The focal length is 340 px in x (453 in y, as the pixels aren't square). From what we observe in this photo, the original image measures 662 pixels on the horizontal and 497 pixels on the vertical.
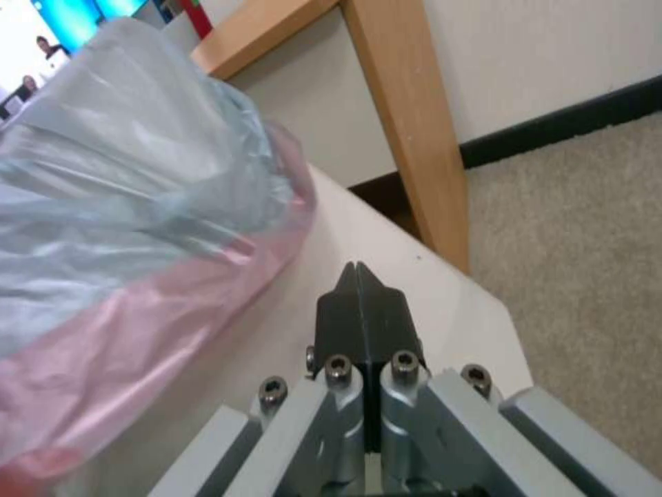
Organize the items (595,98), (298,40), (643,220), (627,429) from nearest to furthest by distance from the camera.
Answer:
(298,40)
(627,429)
(643,220)
(595,98)

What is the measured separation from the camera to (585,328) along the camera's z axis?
0.483 m

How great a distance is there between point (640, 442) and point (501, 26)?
524 millimetres

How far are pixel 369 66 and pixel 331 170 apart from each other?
0.379 feet

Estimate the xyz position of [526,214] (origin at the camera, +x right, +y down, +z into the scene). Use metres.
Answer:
(0.368, -0.048, 0.635)

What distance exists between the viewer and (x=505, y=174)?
2.362 feet

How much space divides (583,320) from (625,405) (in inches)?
3.96

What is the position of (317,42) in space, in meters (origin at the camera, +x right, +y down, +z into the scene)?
(-0.015, -0.150, 0.326)

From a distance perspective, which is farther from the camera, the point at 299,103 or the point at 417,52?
the point at 417,52

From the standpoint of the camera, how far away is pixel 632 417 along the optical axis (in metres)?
0.407

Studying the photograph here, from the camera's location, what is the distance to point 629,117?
2.119ft

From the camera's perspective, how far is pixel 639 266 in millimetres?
494

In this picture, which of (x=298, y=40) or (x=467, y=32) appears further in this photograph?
(x=467, y=32)

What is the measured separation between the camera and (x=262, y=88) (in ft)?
1.218

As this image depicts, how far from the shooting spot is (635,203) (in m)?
0.547

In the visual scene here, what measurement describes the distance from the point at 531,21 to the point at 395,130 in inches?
16.71

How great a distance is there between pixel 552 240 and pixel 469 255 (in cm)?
13.7

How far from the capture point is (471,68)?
662 mm

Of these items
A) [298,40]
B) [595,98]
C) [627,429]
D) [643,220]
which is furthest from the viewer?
[595,98]

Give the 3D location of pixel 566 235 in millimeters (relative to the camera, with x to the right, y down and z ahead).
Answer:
(403, -17, 575)

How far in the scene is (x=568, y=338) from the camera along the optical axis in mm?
487

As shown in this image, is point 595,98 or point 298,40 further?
point 595,98

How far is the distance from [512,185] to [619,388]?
1.155 feet
